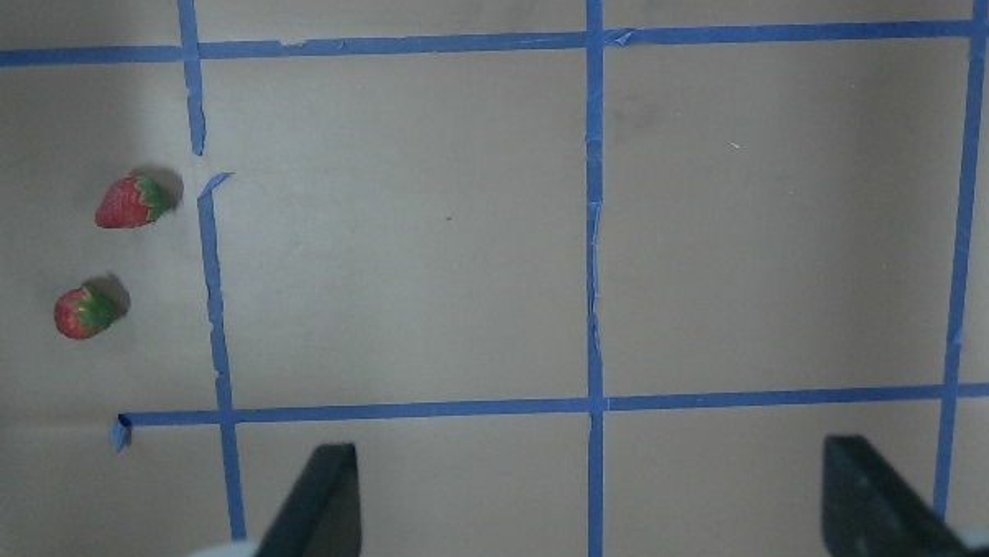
gripper line-up move for the strawberry at pixel x=133, y=204	24.8 centimetres to the left, 1.5 centimetres up
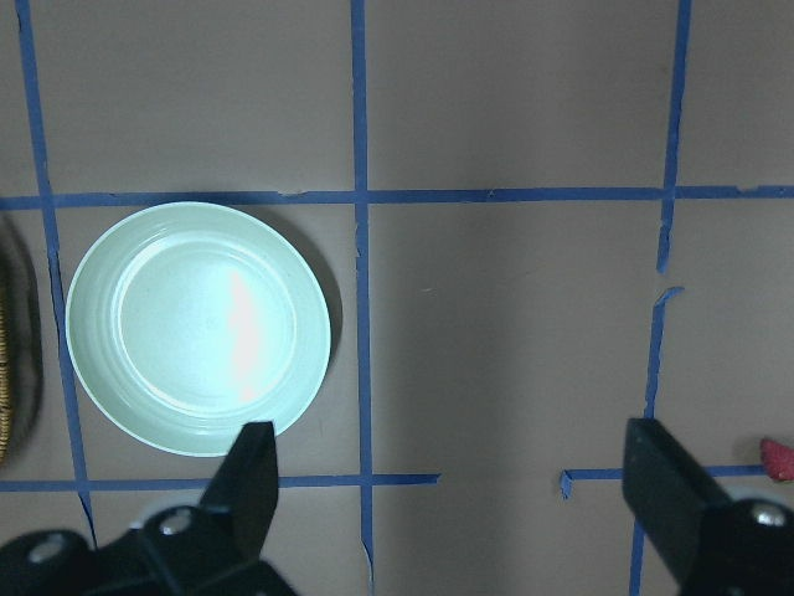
gripper line-up move for the strawberry at pixel x=776, y=456	29.0 centimetres to the right, 16.0 centimetres down
